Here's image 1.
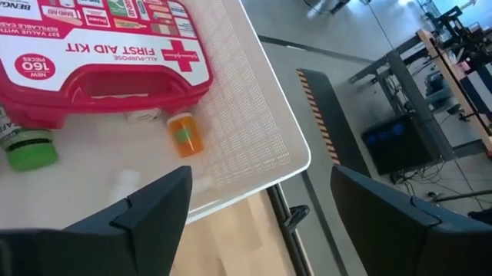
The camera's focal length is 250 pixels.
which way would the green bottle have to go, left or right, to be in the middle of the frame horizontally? right
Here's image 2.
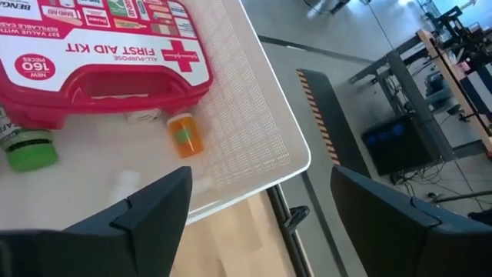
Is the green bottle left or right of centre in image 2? left
